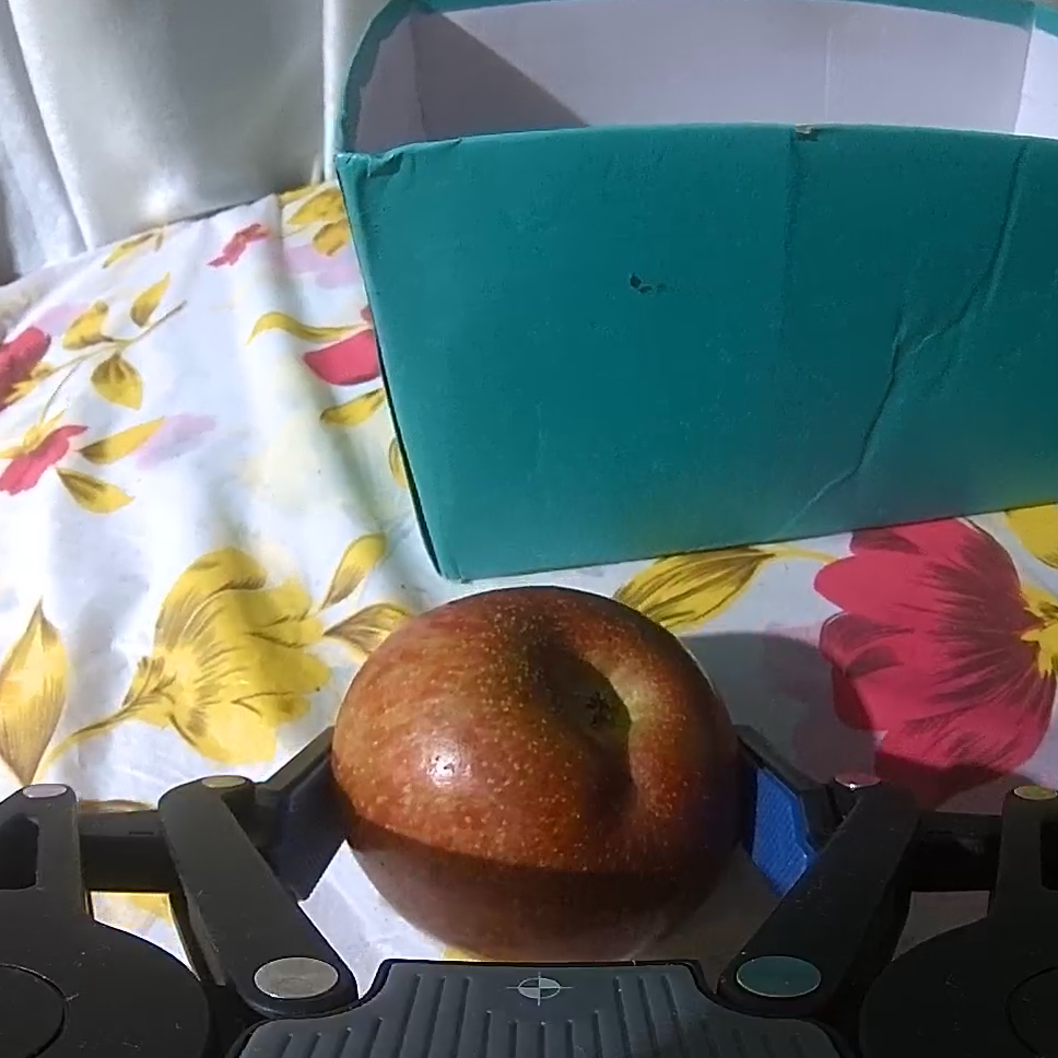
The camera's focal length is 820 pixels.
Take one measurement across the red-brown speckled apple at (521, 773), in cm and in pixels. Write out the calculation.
Real span ≈ 6.0 cm
Endpoints: (335, 777), (741, 770)
Span in pixels = sqrt((741 - 335)^2 + (777 - 770)^2) = 406 px
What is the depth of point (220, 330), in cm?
29.2
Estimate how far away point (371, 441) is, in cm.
23.4
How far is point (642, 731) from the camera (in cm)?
11.0
